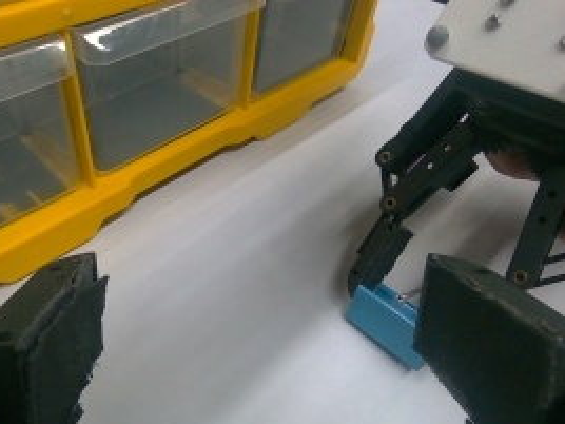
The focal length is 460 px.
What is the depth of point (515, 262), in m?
0.178
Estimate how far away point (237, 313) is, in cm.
22.5
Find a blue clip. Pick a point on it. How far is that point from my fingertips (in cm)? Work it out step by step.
Where the fingertips would meet: at (260, 279), depth ≈ 11.2 cm
Blue clip: at (382, 315), depth ≈ 20.8 cm
Forward = object depth - fingertip depth = 20.8 - 11.2 = 9.6 cm
Right of the fingertips ≈ 6.5 cm
Down from the fingertips ≈ 2.2 cm
Distance = √(forward² + right² + down²) = √(9.6² + 6.5² + 2.2²) = 11.8 cm
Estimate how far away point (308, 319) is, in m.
0.225
